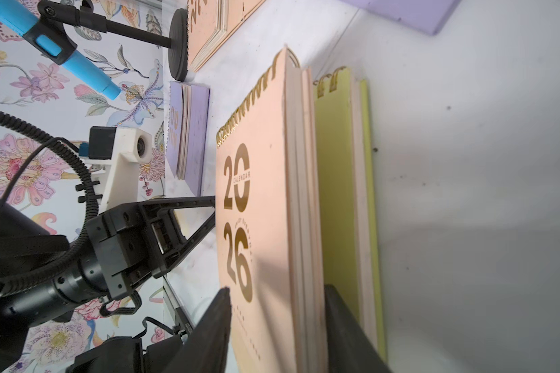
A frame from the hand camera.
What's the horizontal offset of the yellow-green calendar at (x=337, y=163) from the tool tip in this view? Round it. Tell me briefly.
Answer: Approximately 3 cm to the right.
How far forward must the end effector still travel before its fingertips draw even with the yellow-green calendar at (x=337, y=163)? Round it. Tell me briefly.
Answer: Something like 4 cm.
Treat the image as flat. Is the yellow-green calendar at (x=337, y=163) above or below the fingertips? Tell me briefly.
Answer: The yellow-green calendar at (x=337, y=163) appears above the fingertips in the image.
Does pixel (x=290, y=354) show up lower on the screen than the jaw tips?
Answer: Yes.
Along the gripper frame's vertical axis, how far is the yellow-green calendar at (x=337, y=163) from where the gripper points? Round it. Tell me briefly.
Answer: Shift 5 cm up to line up.
